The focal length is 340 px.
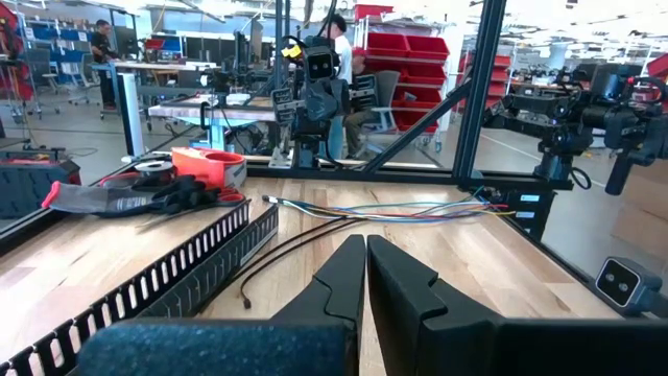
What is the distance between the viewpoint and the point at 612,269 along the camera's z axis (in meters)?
0.391

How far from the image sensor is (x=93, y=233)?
47.8 centimetres

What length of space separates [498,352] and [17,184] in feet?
10.135

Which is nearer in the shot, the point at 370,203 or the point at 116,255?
the point at 116,255

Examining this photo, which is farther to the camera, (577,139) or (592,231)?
(592,231)

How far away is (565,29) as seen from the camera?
3394 millimetres

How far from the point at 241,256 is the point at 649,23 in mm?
4487

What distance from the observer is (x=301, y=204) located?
61.7 centimetres

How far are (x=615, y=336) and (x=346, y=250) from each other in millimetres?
62

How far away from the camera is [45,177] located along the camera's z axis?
226.2cm

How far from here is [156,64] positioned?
322.7 centimetres

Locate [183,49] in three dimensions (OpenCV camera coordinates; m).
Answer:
(-1.584, -1.454, 3.466)

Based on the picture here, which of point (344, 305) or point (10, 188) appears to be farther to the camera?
point (10, 188)

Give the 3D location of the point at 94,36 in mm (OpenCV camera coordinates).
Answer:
(-2809, -1791, 3877)

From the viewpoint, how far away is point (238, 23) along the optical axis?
3353 millimetres

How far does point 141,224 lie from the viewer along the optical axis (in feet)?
1.684

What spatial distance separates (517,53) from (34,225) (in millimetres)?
4156

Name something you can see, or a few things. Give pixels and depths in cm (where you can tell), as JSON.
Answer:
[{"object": "pale wooden bench", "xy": [501, 273], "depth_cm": 44.4}, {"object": "cables", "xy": [397, 217]}, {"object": "long black comb-slotted rail", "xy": [137, 292], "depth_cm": 31.4}]
